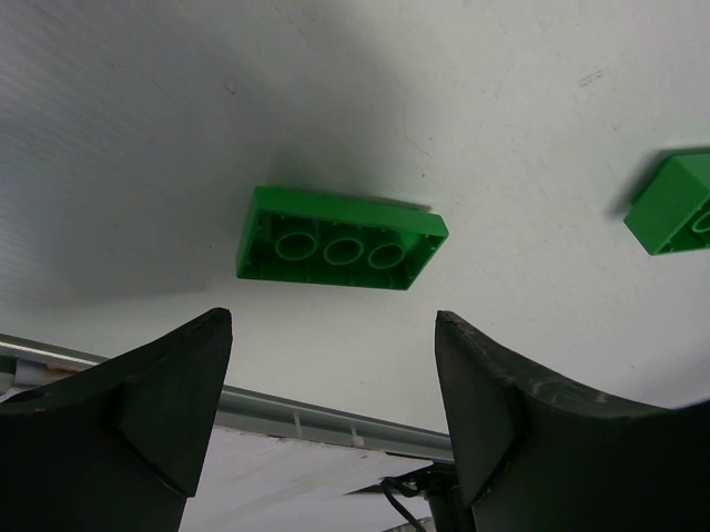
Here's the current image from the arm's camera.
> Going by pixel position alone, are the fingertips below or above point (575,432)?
Above.
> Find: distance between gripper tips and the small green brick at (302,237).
3.0 centimeters.
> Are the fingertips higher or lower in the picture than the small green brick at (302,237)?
Lower.
